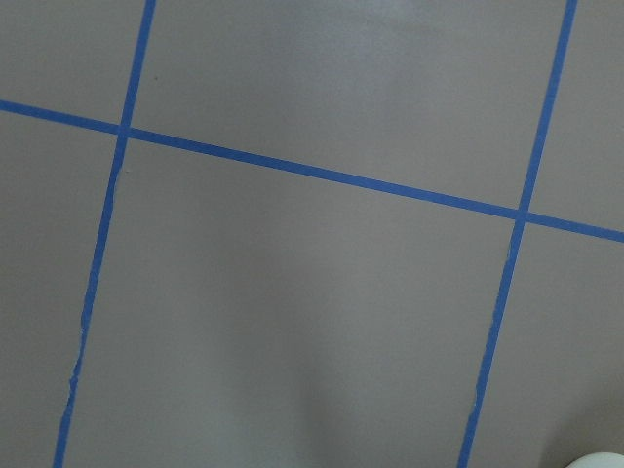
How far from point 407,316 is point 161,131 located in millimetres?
305

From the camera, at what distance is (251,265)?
0.449 metres

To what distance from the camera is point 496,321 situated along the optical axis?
45.1cm

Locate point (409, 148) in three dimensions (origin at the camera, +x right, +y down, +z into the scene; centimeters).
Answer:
(9.4, -8.2, 44.3)

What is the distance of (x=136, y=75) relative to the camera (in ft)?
1.447

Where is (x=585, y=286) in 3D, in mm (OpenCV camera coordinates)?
(272, 54, 449)

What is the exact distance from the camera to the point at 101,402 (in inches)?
17.91

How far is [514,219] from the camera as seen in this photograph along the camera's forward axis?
1.463 ft

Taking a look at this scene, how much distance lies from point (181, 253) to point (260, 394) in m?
0.163

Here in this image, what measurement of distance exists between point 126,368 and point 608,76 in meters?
0.558

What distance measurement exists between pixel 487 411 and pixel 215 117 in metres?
0.401

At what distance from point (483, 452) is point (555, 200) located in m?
0.265

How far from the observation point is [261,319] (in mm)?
452

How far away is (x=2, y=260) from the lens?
450 mm

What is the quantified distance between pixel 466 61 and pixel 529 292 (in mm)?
235

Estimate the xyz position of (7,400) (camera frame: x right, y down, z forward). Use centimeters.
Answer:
(-31.1, 17.0, 45.5)

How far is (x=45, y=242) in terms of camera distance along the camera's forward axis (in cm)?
44.9

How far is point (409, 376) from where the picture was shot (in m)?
0.454
